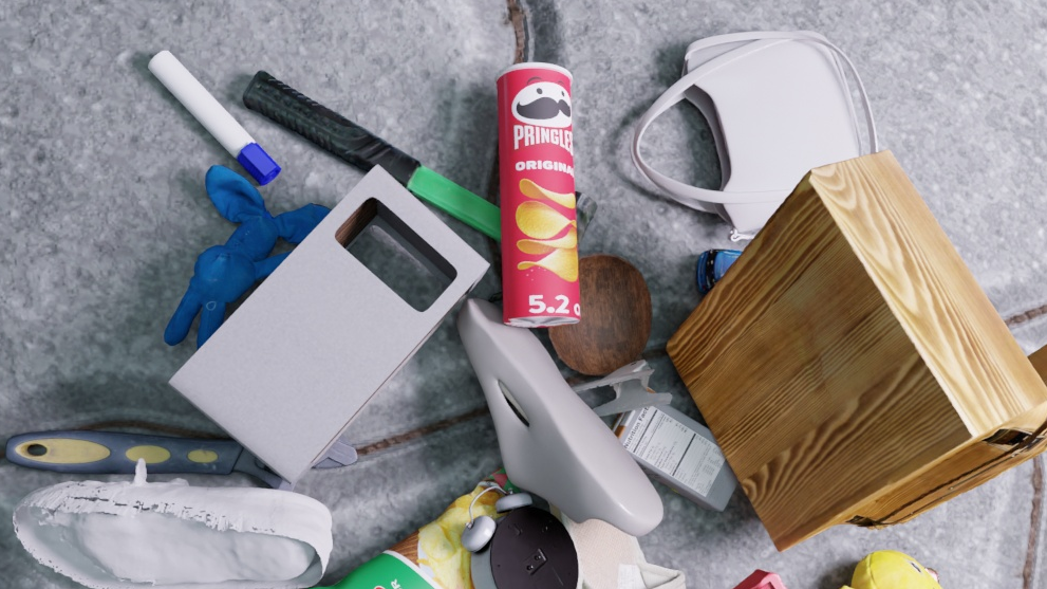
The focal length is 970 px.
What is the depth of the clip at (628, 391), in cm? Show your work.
Opposite edges: (573, 390), (647, 362)
Actual span across the line of sight ≈ 7.3 cm
Span in pixels = sqrt((647 - 573)^2 + (390 - 362)^2) = 79 px
Depth = focal length * actual span / span in pixels = 970 * 7.3 / 79 = 89.6 cm
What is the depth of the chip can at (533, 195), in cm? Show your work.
Opposite edges: (535, 63), (541, 326)
Actual span across the line of sight ≈ 23.2 cm
Span in pixels = sqrt((541 - 535)^2 + (326 - 63)^2) = 263 px
Depth = focal length * actual span / span in pixels = 970 * 23.2 / 263 = 85.6 cm
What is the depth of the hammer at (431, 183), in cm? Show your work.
Opposite edges: (241, 96), (583, 230)
Actual span across the line of sight ≈ 33.3 cm
Span in pixels = sqrt((583 - 241)^2 + (230 - 96)^2) = 367 px
Depth = focal length * actual span / span in pixels = 970 * 33.3 / 367 = 88.0 cm
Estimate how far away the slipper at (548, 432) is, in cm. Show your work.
Opposite edges: (465, 301), (649, 532)
Actual span across the line of sight ≈ 25.7 cm
Span in pixels = sqrt((649 - 465)^2 + (532 - 301)^2) = 295 px
Depth = focal length * actual span / span in pixels = 970 * 25.7 / 295 = 84.5 cm
